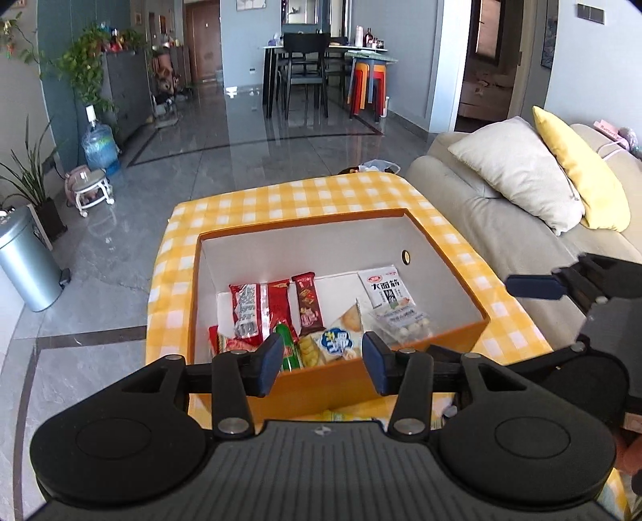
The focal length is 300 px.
**Question:** Distance of the blue-and-white cracker bag @ column 339, row 340 from the lens?
a: 6.1 inches
b: 8.6 inches
c: 12.3 inches
**Answer:** c

**Question:** how far away is the white pack @ column 385, row 292 from the small stool @ column 87, row 180
a: 69.7 inches
b: 44.4 inches
c: 109.5 inches
d: 28.3 inches
**Answer:** a

**Question:** Is the white pack @ column 385, row 292 or the yellow checked tablecloth @ column 304, row 196 the nearer one?
a: the yellow checked tablecloth
b: the white pack
**Answer:** b

**Question:** Camera distance of the brown bar @ column 306, row 305?
a: 15.0 inches
b: 9.9 inches
c: 6.5 inches
d: 22.7 inches
**Answer:** a

**Question:** pixel column 78, row 198 further from lens than pixel column 320, row 235
a: Yes
b: No
**Answer:** a

**Question:** Which of pixel column 403, row 142 or the beige sofa @ column 480, row 187 is the shorter distance from the camera?
a: pixel column 403, row 142
b: the beige sofa @ column 480, row 187
**Answer:** b

**Question:** Give me the range from the camera to the small stool @ column 87, row 180.
a: 181.4 inches
b: 50.5 inches
c: 95.7 inches
**Answer:** b

